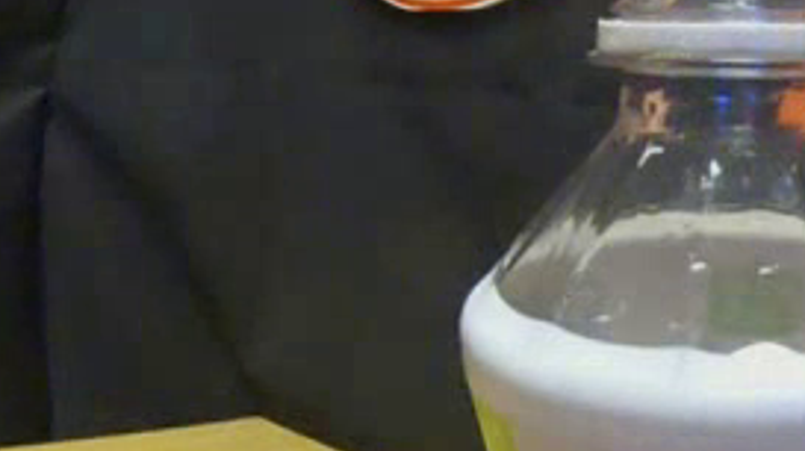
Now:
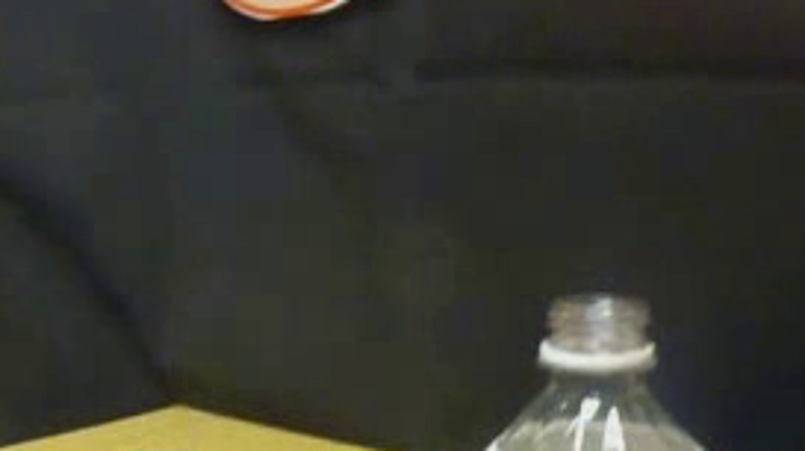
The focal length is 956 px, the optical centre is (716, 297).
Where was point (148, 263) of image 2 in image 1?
[247, 262]
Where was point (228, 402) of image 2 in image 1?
[316, 423]
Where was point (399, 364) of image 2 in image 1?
hidden
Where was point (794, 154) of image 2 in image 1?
out of view
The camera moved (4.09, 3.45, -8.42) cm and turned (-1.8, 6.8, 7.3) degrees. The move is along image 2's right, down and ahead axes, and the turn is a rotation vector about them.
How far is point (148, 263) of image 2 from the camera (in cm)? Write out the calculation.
In image 1: (247, 262)
Lens distortion: too large to triangulate
Depth ≈ 73.4 cm
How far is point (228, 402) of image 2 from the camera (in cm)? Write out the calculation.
In image 1: (316, 423)
Lens distortion: too large to triangulate
Depth ≈ 73.0 cm
